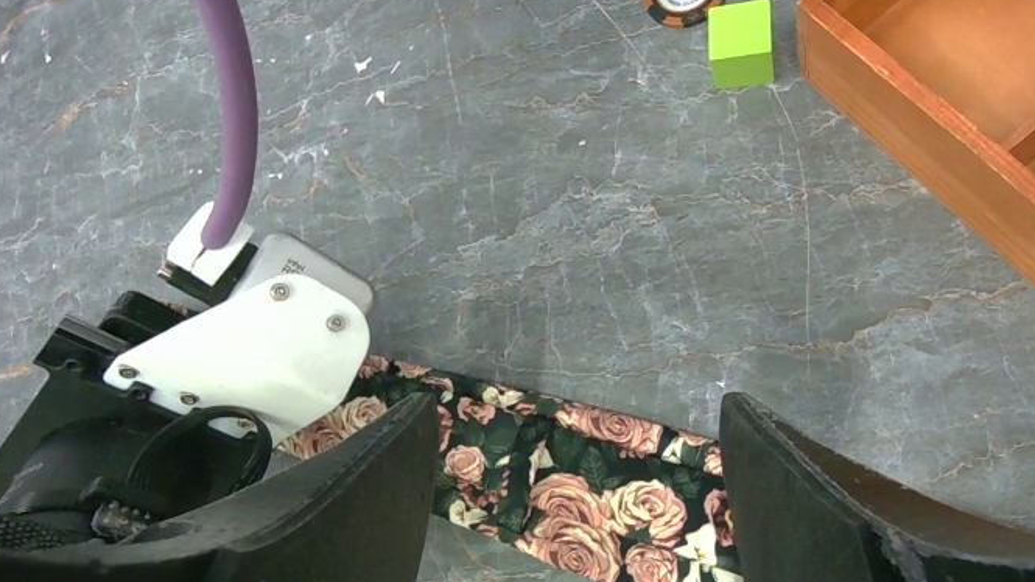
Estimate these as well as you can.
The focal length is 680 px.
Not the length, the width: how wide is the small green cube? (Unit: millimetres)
25 mm

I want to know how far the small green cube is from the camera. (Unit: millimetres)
272 mm

